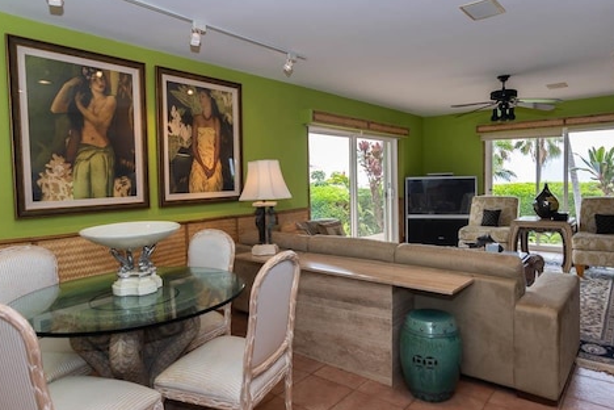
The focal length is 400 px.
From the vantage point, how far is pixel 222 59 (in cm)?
369

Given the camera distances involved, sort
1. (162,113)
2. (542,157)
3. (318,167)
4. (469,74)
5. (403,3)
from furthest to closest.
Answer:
(542,157)
(318,167)
(469,74)
(162,113)
(403,3)

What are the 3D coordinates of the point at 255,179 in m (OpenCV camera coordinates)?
(-0.42, -0.21, 3.28)

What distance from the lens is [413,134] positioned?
7043mm

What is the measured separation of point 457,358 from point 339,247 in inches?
43.6

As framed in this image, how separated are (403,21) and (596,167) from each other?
15.8ft

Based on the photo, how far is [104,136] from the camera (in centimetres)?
311

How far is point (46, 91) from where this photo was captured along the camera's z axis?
110 inches

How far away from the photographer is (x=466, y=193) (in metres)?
6.36

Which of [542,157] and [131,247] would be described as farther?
[542,157]

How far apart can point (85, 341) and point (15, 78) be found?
183 cm

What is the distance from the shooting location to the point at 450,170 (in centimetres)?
711

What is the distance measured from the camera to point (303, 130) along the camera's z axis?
15.9 ft

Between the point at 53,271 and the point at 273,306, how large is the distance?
4.74ft

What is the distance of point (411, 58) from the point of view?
3.65 metres

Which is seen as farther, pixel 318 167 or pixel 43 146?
pixel 318 167

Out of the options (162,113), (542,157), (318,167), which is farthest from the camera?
(542,157)

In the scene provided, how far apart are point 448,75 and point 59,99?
3630 mm

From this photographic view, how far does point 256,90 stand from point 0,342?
344 centimetres

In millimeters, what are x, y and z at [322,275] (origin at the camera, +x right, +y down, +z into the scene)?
(105, 470, 2751)

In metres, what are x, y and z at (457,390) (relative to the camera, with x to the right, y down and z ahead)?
(0.91, 1.11, 2.46)

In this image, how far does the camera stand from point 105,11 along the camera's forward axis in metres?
2.59

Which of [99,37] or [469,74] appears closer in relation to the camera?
[99,37]
